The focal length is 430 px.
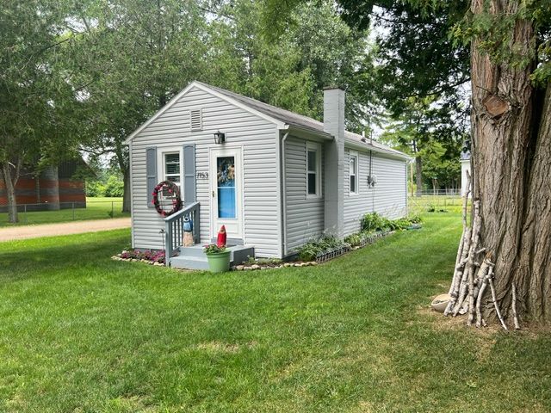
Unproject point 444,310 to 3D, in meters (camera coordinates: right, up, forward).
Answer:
(1.85, -1.13, 4.66)

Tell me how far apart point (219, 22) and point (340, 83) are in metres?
7.94

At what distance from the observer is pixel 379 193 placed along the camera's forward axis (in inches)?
566

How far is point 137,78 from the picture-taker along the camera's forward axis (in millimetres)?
16547

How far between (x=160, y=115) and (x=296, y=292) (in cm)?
574

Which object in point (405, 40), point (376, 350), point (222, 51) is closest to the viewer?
point (376, 350)

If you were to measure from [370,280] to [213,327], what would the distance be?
2.98 m

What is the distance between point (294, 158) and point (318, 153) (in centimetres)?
138

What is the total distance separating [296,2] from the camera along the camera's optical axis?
6.98 m

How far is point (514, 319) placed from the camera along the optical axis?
13.3 feet

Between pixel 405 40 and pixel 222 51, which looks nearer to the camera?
pixel 405 40

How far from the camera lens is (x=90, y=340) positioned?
4.22 meters

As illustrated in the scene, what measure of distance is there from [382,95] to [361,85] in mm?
557

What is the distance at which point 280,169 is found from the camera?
27.3ft

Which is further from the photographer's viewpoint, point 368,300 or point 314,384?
point 368,300

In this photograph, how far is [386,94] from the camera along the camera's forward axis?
7.76m

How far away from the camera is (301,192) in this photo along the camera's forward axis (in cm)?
920

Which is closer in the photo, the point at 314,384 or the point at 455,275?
the point at 314,384

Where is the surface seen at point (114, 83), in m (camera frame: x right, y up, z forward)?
(-4.45, 3.41, 11.78)

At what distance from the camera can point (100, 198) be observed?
196 ft

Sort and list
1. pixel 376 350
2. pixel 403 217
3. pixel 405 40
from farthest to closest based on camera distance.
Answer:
1. pixel 403 217
2. pixel 405 40
3. pixel 376 350

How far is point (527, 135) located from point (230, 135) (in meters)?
5.81

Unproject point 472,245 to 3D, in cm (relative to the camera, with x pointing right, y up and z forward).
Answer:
(201, -40, 436)
